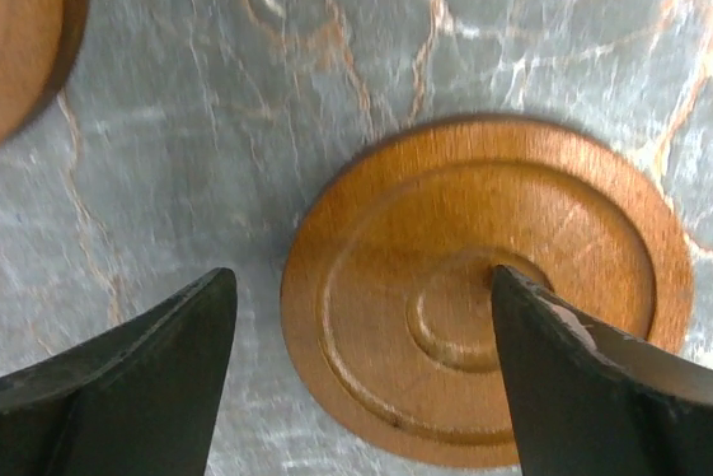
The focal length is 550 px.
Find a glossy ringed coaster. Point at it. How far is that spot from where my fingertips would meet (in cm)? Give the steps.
Where the fingertips would meet: at (361, 280), depth ≈ 14.9 cm
Glossy ringed coaster: at (418, 236), depth ≈ 14.5 cm
Forward = object depth - fingertip depth = 14.5 - 14.9 = -0.4 cm
Right of the fingertips ≈ 1.5 cm
Down from the fingertips ≈ -1.2 cm
Total distance = sqrt(forward^2 + right^2 + down^2) = sqrt((-0.4)^2 + 1.5^2 + (-1.2)^2) = 2.0 cm
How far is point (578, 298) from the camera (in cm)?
14.9
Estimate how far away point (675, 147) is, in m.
0.138
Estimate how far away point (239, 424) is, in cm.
18.2
